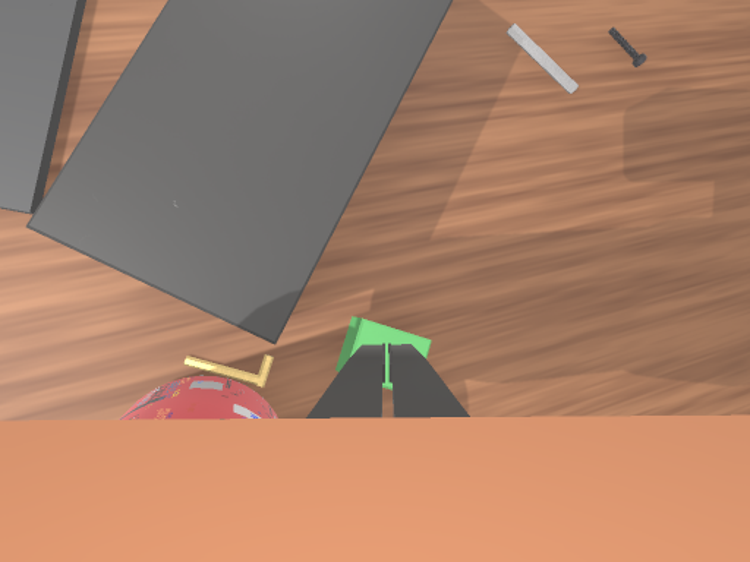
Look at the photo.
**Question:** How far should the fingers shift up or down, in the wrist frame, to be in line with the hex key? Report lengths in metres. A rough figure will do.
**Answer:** Down: 0.03 m.

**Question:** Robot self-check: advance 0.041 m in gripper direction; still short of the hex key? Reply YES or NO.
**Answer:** YES.

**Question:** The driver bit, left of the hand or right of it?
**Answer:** Right.

